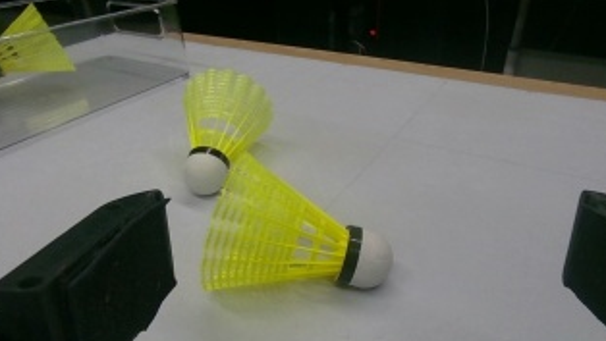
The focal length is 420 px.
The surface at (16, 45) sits 32.3 cm from the camera.
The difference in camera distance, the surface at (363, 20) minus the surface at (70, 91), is 158.0 cm.
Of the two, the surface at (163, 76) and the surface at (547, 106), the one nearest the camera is the surface at (547, 106).
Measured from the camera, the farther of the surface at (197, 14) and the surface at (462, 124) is the surface at (197, 14).
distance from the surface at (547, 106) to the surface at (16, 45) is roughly 42.8 cm
